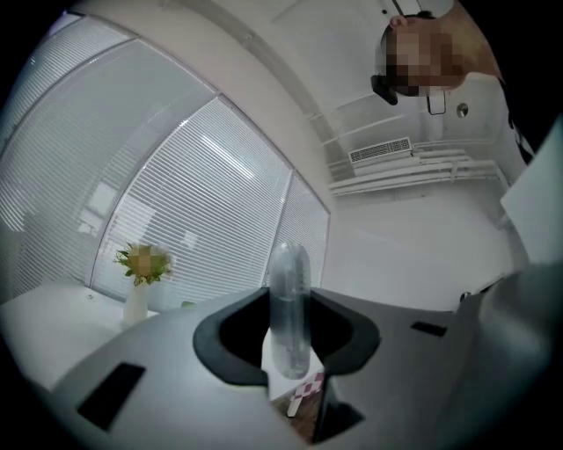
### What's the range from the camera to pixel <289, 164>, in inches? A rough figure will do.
53

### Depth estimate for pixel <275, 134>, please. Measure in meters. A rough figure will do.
1.17

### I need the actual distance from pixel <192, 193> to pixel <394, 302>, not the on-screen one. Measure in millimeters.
2374

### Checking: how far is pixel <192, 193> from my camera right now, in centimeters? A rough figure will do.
66

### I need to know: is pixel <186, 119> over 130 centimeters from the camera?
no

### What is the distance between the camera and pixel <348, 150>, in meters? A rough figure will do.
1.89

